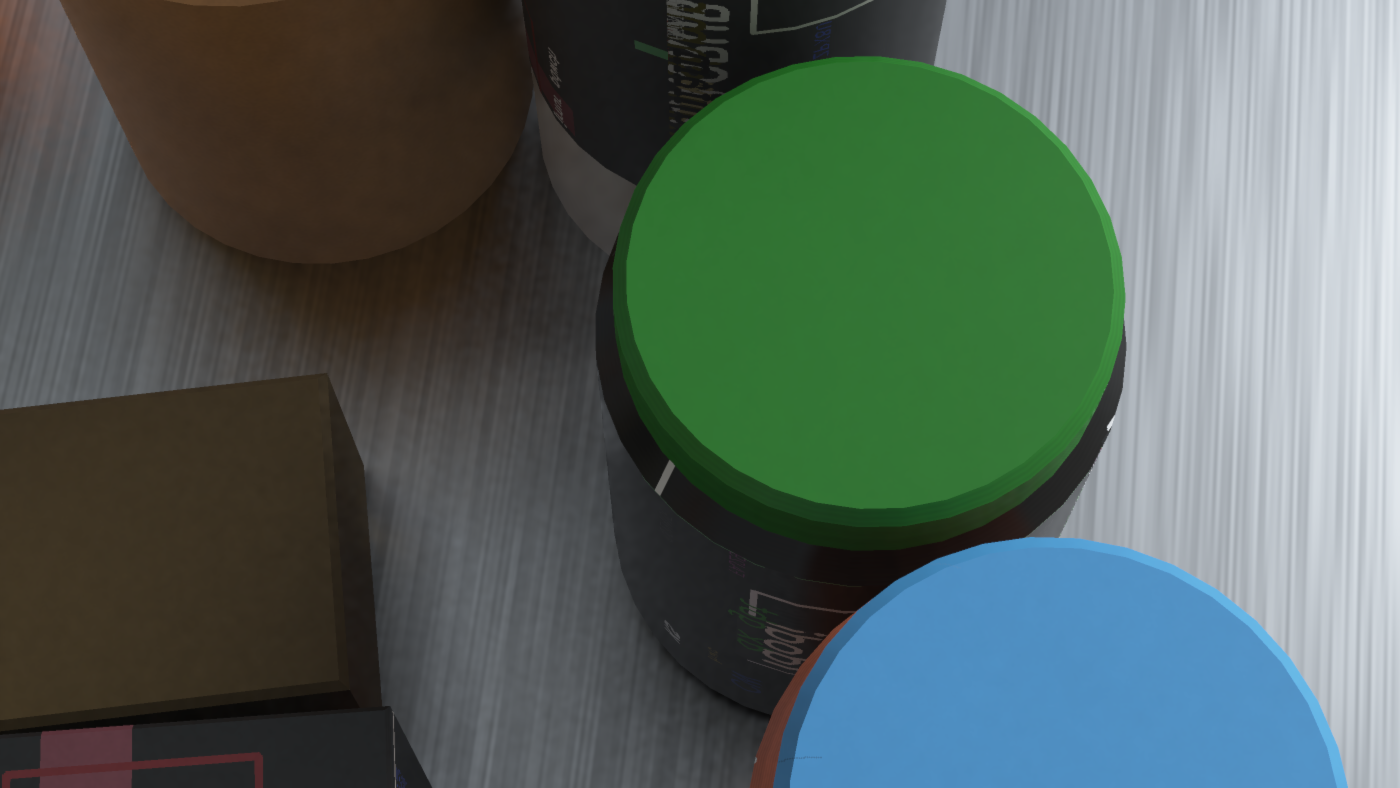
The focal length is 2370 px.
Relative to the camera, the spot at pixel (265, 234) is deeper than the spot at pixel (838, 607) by 9.9 cm.
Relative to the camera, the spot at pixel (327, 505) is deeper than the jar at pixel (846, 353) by 5.9 cm.
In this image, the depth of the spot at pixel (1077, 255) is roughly 33.9 cm.
